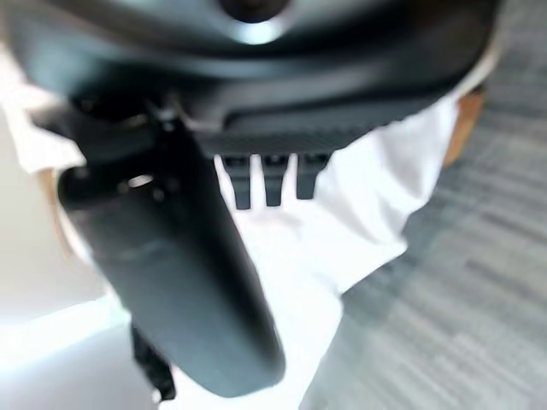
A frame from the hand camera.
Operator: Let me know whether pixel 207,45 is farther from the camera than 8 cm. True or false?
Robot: False.
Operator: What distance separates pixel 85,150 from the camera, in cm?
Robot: 5.7
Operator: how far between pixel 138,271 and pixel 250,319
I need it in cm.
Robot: 3.8
